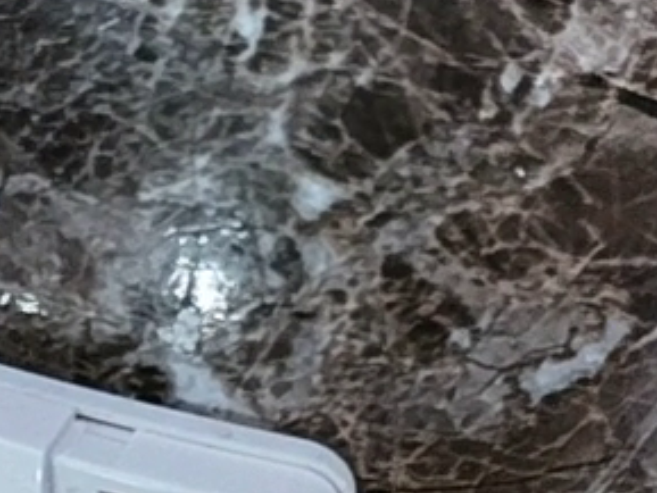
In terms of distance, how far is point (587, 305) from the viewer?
89 mm

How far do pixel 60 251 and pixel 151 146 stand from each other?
0.76 inches

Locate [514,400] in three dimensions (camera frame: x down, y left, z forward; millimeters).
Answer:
(19, -23, 94)

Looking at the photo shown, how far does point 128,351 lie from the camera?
99 millimetres

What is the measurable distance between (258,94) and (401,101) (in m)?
0.016

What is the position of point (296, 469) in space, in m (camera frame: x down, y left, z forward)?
(0.027, 0.004, 0.091)

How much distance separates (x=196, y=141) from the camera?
8.9cm

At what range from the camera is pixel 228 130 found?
8.8 cm

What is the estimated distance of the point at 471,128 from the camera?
0.278 ft

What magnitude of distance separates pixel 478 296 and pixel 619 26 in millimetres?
35

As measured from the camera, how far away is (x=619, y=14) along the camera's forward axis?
0.079 m

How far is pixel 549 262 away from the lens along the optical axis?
0.088m

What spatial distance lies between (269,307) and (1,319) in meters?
0.038

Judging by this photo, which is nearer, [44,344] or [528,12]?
[528,12]

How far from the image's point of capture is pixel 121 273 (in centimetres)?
9.6

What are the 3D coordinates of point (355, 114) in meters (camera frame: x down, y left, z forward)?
(-0.015, -0.003, 0.086)

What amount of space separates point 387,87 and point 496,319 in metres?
0.030

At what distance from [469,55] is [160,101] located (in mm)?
36

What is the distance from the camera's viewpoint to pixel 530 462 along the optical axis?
0.318ft
